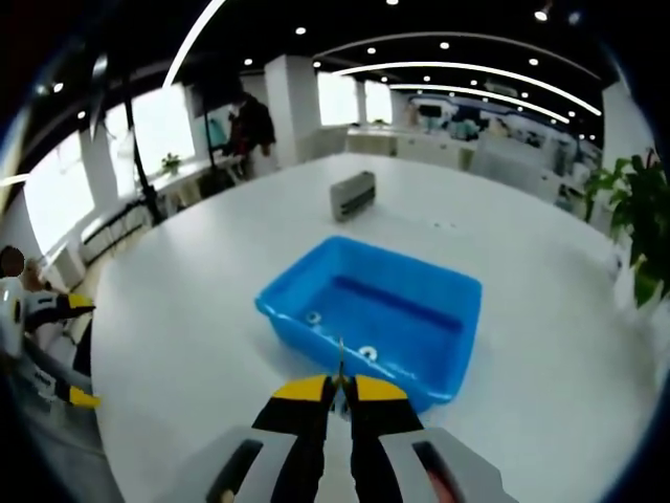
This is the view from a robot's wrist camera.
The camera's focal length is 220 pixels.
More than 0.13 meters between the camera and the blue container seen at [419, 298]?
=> yes
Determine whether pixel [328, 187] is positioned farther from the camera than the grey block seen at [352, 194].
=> yes
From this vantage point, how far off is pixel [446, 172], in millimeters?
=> approximately 701 millimeters
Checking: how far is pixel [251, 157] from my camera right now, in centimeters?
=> approximately 207.9 centimeters
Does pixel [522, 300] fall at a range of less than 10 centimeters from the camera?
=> no
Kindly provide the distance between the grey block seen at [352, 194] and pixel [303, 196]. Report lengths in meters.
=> approximately 0.189 meters
